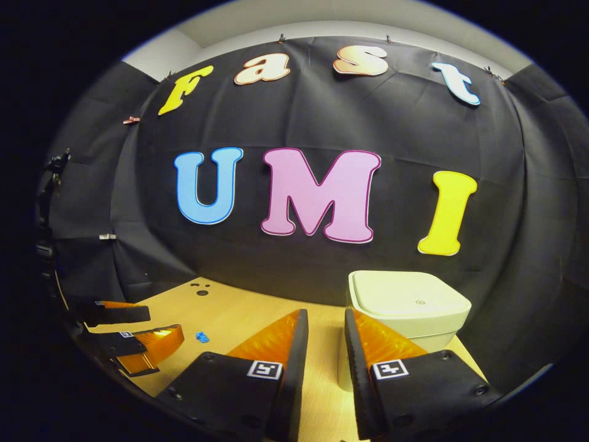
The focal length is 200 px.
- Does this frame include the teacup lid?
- No.
- Find a small blue scrap. Give the pixel, then the depth in m.
- (201, 336), 0.465 metres
- desktop visible?
- Yes.
- Work out how far the spot at pixel (211, 311) is from the camera's viewpoint.
- ~0.638 metres.
